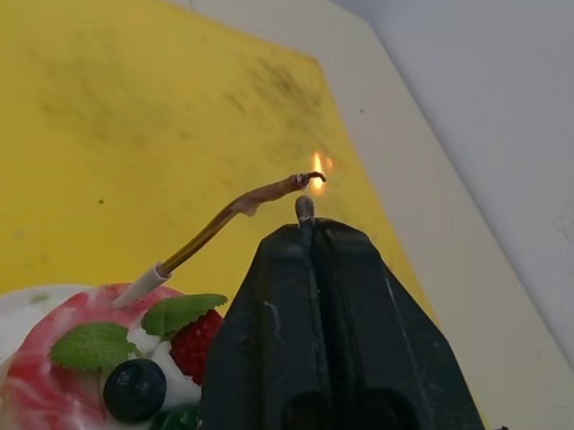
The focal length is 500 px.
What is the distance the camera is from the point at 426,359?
66mm

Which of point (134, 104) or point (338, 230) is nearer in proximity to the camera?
point (338, 230)

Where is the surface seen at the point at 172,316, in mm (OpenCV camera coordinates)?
(-32, 28, 139)

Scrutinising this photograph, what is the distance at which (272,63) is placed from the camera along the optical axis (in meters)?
0.453

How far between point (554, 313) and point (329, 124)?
34.9cm

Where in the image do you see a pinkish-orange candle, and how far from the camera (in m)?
(223, 219), 0.126 m

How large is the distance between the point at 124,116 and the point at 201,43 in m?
0.136

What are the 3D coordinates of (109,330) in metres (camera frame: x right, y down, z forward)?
(-0.047, 0.031, 0.131)

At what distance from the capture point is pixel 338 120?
0.476 m

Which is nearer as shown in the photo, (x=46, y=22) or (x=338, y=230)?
(x=338, y=230)

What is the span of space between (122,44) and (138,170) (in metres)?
0.109

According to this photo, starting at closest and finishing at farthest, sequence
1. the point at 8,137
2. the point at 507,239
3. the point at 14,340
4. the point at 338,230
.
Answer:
the point at 338,230 → the point at 14,340 → the point at 8,137 → the point at 507,239

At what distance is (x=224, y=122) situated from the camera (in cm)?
35.3

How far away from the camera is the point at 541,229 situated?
59.5 cm

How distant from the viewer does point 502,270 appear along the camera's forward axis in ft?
1.890

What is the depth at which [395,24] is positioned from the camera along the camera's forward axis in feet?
2.550

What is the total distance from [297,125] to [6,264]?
10.77 inches

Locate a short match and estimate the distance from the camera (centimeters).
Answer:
(304, 209), 11.2 centimeters

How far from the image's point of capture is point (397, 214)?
1.590 feet

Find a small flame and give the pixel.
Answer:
(320, 167)
